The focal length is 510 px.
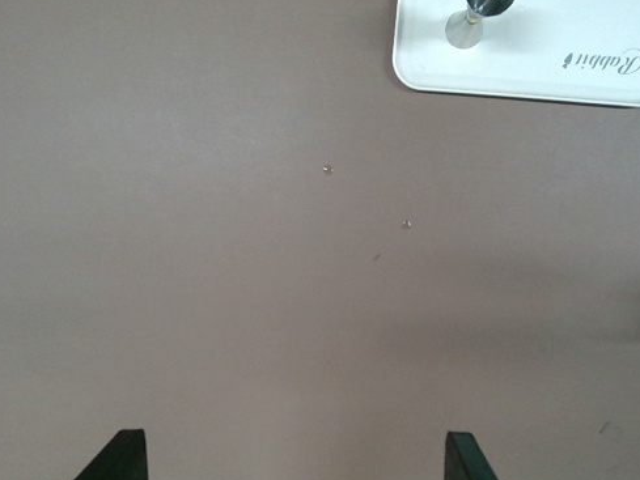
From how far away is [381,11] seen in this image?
57.9 cm

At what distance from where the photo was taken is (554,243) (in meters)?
0.59

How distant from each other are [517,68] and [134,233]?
0.49 m

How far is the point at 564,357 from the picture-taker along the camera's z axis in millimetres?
606

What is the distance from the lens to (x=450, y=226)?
598 millimetres

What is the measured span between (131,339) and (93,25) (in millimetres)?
376

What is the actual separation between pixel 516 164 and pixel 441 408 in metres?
0.31

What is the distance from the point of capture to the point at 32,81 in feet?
2.01

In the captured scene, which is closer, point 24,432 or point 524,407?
point 524,407

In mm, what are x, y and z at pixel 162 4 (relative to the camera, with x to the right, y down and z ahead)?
(-178, -267, 593)

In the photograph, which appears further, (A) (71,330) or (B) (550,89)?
(A) (71,330)

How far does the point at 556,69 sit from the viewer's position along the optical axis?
571mm

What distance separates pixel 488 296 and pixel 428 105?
0.23 metres

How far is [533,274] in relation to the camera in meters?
0.60

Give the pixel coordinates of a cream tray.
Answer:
[598,5]

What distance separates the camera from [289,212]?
609 millimetres

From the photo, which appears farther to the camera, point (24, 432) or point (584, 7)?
point (24, 432)

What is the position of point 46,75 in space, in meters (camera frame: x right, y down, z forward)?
(-0.321, -0.193, 0.610)

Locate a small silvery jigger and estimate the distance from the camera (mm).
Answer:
(477, 5), 472 mm
